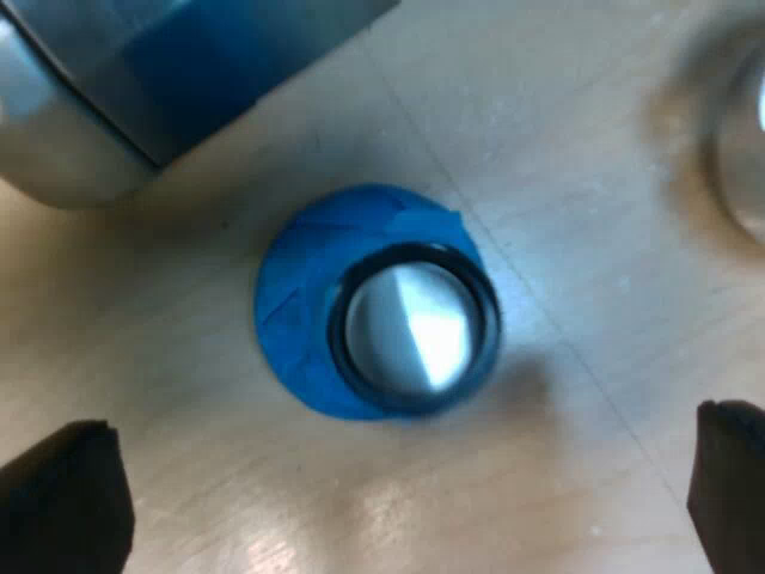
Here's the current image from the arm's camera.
Check whether the blue tamper measures more than 2 centimeters from side to side. (yes/no)
Answer:
Yes
Depth of the blue tamper from the viewer?
Answer:
14.8 centimeters
